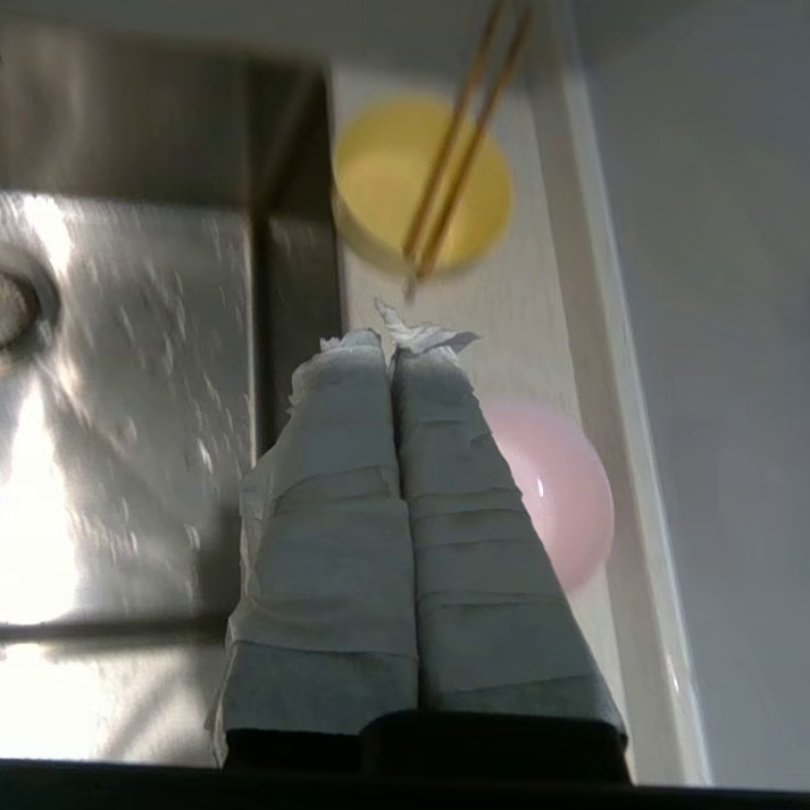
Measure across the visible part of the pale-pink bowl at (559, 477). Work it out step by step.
True size ≈ 10.4 cm
Endpoints: (525, 401), (601, 567)
Size in pixels = sqrt((601 - 525)^2 + (567 - 401)^2) = 183 px
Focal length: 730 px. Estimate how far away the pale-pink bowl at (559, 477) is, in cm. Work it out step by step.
Depth = focal length * true size / size in pixels = 730 * 10.4 / 183 = 41.5 cm
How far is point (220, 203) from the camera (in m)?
0.697
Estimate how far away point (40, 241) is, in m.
0.664
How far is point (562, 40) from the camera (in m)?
0.533
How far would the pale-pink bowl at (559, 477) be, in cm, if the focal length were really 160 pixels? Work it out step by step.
Depth = focal length * true size / size in pixels = 160 * 10.4 / 183 = 9.1 cm
